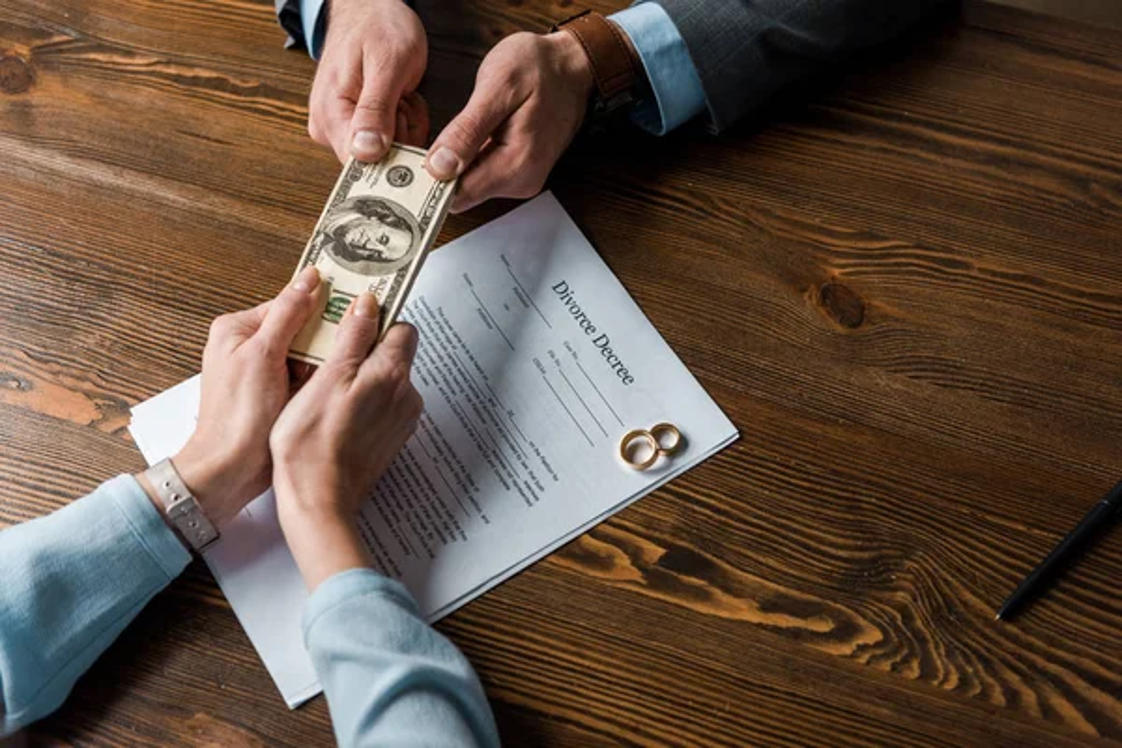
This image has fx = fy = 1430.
[INFO] camera range to the divorce decree document: 792mm
[INFO] the dollar banknote at (371, 242) depth (from camera): 792mm
[INFO] the divorce decree document at (485, 431) → the dollar banknote at (371, 242) length: 122mm
[INFO] the wristwatch at (608, 62) depth value: 852mm
